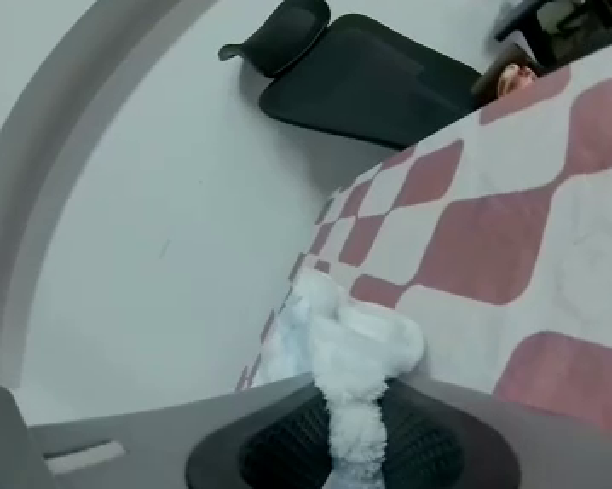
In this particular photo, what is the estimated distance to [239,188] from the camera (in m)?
0.612

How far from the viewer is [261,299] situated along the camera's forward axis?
0.618m

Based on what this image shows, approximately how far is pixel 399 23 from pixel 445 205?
94.1cm

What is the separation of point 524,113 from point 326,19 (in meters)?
0.685

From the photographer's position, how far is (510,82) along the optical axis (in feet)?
1.219

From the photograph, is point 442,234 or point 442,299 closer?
point 442,299

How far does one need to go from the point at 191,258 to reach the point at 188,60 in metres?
0.511

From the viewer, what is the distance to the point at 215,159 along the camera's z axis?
0.602 m

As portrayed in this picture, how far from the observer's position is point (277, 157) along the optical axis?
626 millimetres

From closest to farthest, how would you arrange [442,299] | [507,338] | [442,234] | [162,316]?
[507,338] → [442,299] → [442,234] → [162,316]

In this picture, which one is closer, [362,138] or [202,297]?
[362,138]

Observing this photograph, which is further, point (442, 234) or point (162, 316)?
point (162, 316)

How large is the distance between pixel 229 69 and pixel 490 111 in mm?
670

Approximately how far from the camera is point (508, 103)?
13.5 cm

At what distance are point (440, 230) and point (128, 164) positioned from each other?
2.257ft

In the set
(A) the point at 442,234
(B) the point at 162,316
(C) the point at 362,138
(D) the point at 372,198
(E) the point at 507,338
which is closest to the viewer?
(E) the point at 507,338

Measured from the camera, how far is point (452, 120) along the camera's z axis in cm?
47.1

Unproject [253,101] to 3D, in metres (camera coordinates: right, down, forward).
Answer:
(-0.144, -0.363, 0.615)

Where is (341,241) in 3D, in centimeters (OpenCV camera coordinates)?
(4.8, -0.5, 34.4)

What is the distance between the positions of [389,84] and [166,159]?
1.786 feet

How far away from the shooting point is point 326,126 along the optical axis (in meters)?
0.442

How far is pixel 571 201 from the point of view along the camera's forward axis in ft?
0.230

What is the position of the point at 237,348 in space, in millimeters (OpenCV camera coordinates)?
(-172, 251, 606)
